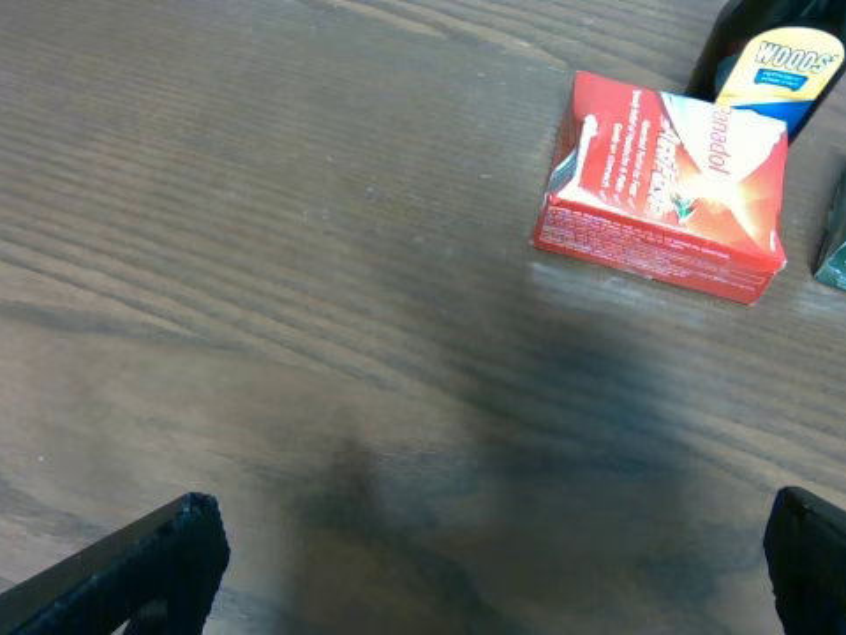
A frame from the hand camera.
how far do I still have to push forward to be even with the red box at (663, 196)

about 5.0 in

Is the red box at (663, 196) to the gripper's left or to its right?

right

I need the approach-axis distance from the fingertips to the dark bottle at (785, 43).

about 6.1 in

In the gripper frame, what is the left/right and up/down move toward the dark bottle at (785, 43)?

right 4.3 in, up 2.8 in

in the cam frame, jaws up or down toward the red box at (663, 196)

up

